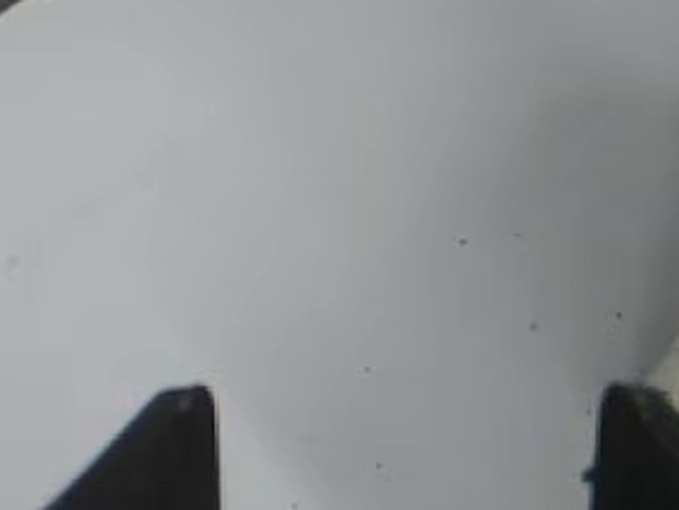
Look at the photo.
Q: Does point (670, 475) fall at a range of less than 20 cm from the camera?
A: Yes
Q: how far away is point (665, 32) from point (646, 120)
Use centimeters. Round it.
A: ~3 cm
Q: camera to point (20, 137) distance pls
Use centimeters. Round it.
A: ~47 cm
